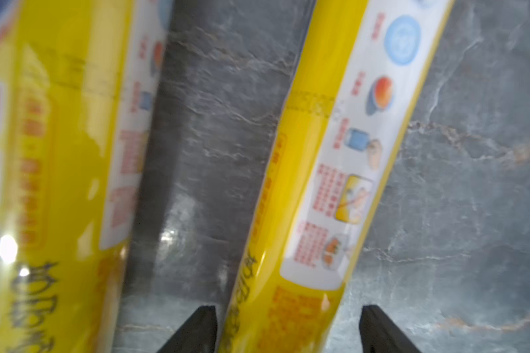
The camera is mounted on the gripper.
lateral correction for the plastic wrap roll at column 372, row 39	Right.
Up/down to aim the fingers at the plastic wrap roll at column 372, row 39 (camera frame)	Up.
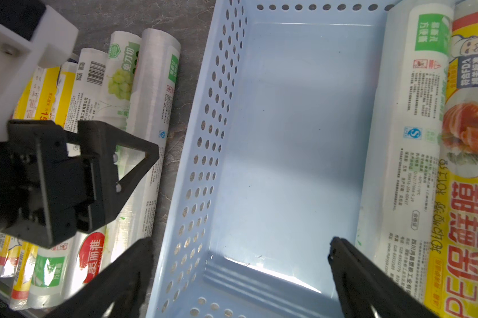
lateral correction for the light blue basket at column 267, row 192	Right.
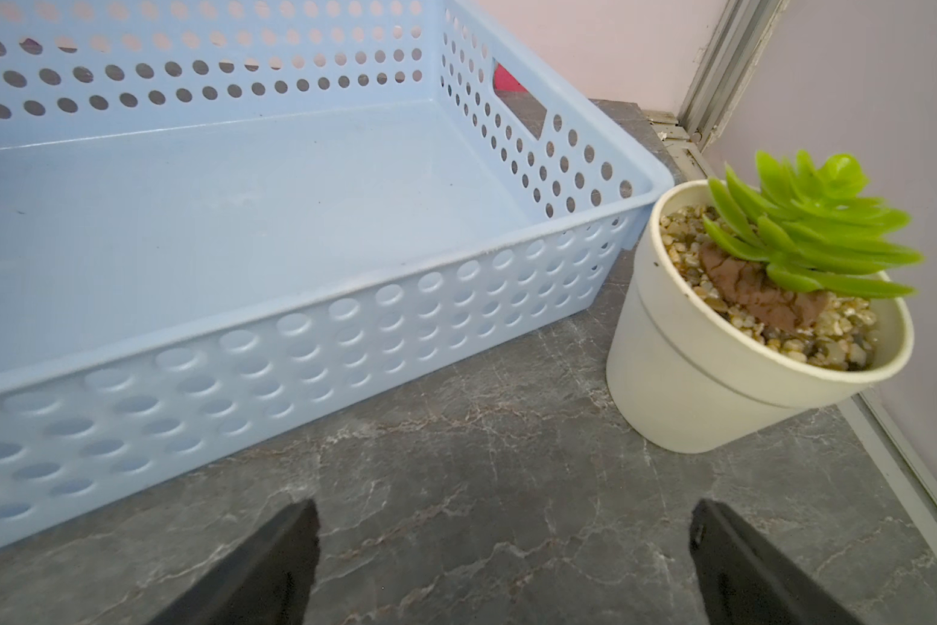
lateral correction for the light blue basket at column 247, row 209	Left.
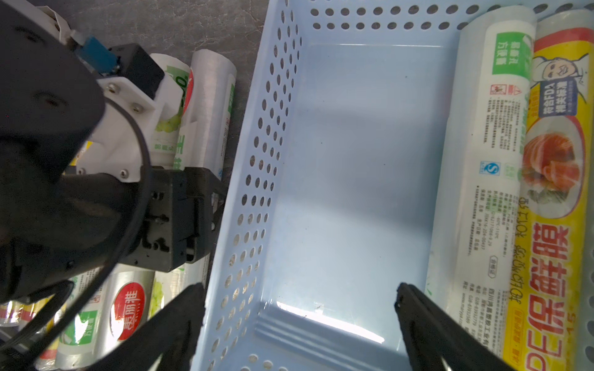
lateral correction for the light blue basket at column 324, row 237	Right.
